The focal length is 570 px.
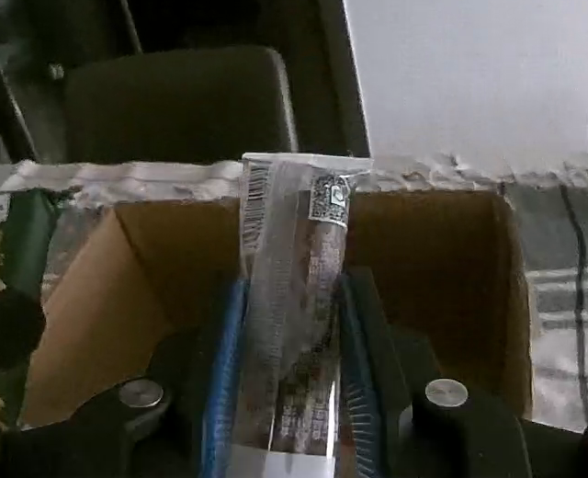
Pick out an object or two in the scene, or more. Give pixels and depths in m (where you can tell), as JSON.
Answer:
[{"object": "long clear-and-white snack stick packet", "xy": [291, 355]}, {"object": "box", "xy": [475, 279], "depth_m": 0.307}]

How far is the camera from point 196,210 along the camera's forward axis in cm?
32.4

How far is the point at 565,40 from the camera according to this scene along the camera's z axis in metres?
1.159

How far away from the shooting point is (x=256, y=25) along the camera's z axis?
1548 mm

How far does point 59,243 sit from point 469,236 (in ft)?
1.552

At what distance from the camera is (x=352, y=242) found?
31.1cm

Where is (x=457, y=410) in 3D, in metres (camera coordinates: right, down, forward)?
(0.024, 0.026, 0.079)

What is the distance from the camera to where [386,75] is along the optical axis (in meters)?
1.345

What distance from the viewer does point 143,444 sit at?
79mm

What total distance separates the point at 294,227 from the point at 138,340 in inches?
10.48

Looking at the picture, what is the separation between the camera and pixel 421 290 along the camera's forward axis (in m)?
0.323

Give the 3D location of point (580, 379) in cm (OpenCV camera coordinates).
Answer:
(18.8, 10.1, 33.9)

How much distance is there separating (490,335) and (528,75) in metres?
1.109

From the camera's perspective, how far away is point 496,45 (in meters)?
1.215

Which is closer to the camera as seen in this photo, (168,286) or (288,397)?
(288,397)

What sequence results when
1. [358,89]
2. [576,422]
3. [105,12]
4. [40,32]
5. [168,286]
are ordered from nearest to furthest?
[576,422] < [168,286] < [358,89] < [105,12] < [40,32]

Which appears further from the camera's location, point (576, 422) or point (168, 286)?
point (168, 286)

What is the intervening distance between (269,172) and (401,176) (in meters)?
0.455
